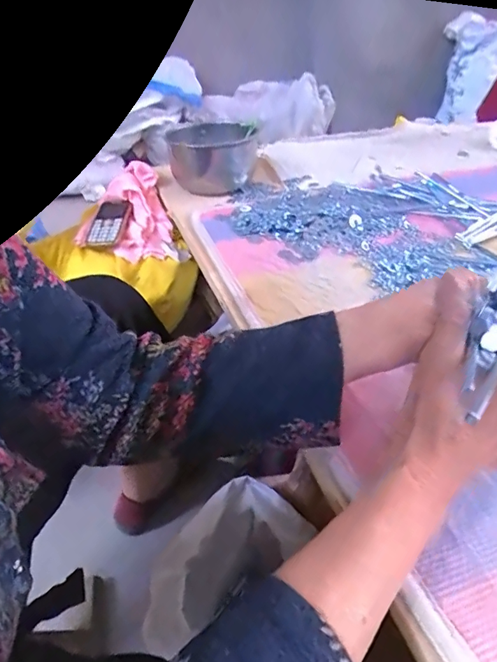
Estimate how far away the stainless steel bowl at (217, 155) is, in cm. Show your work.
Opposite edges: (168, 156), (256, 156)
Physical size ≈ 15.4 cm
Size in the image = 256 - 168 = 88 px
Focal length ≈ 460 px
Depth = focal length · physical size / size in the image = 460 · 15.4 / 88 = 80.5 cm
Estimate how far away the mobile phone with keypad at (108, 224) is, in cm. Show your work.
Opposite edges: (120, 200), (98, 247)
Physical size ≈ 9.0 cm
Size in the image = √((120 - 98)² + (247 - 200)²) = 52 px
Depth = focal length · physical size / size in the image = 460 · 9.0 / 52 = 79.6 cm
